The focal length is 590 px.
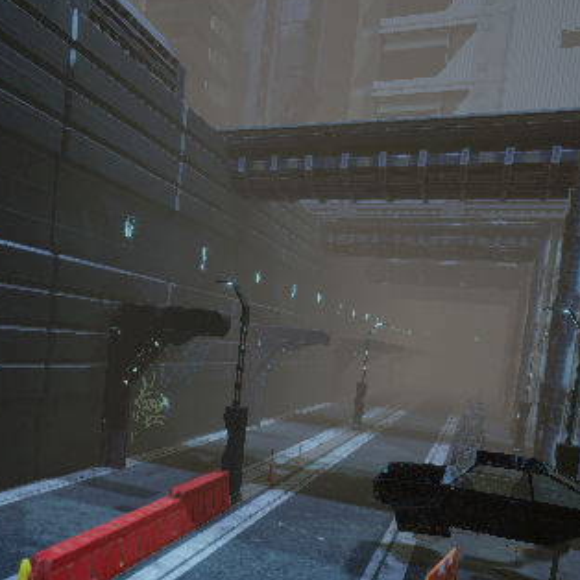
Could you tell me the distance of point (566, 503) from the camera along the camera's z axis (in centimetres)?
1094

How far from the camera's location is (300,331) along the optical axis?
27.8 m

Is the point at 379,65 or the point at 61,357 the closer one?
the point at 61,357

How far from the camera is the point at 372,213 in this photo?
123ft

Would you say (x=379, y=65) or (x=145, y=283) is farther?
(x=379, y=65)

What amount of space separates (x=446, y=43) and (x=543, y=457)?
53.1m

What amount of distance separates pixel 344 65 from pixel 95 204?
2787 inches

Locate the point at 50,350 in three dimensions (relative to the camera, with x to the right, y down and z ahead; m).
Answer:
(-6.22, 1.56, 14.52)

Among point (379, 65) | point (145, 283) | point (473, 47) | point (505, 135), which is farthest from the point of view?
point (379, 65)

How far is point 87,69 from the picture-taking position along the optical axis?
15.7m

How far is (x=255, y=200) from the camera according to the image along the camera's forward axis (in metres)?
26.4

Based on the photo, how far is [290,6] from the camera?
6337 cm

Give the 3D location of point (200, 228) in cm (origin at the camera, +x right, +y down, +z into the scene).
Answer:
(-355, -220, 2288)

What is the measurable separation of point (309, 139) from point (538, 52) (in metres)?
46.1

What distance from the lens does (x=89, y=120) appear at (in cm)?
1584

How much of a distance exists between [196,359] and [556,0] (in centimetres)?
5438

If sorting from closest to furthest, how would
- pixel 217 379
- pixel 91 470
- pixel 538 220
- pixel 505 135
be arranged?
pixel 91 470, pixel 505 135, pixel 217 379, pixel 538 220

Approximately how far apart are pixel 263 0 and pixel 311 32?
625 centimetres

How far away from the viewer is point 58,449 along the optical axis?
15.1 m

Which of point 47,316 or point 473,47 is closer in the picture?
point 47,316

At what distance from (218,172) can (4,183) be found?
11.3 m

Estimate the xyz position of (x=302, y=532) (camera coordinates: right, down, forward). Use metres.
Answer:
(0.24, 5.54, 12.87)

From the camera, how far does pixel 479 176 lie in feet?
71.7
